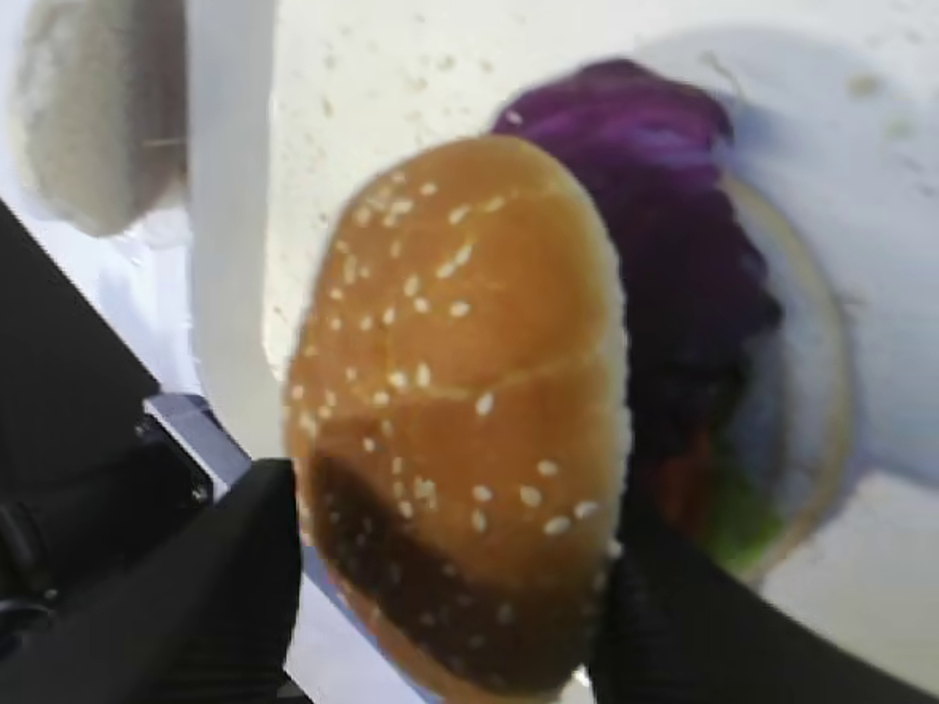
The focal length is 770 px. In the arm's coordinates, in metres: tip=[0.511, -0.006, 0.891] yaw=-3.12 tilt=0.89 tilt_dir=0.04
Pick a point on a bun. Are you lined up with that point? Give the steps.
Bun: at (462, 410)
Spot straight below the gripper: (432, 520)
Offset right in the image ~ 0.017 m
Offset up in the image ~ 0.031 m
Image right, in the arm's axes = (cos(yaw), sin(yaw)) = (cos(-3.12), sin(-3.12)) = (-1.000, -0.022)
Image up, in the arm's axes = (-sin(yaw), cos(yaw)) = (0.022, -1.000)
Move = offset right * image right + offset up * image up = 0.017 * (-1.000, -0.022) + 0.031 * (0.022, -1.000) = (-0.016, -0.031) m
New position = tip + move = (0.511, -0.006) + (-0.016, -0.031) = (0.495, -0.037) m
Distance to move = sqrt((-0.016)**2 + (-0.031)**2) = 0.035 m
Lined up (within 0.02 m)? 0.035 >= 0.02, so no
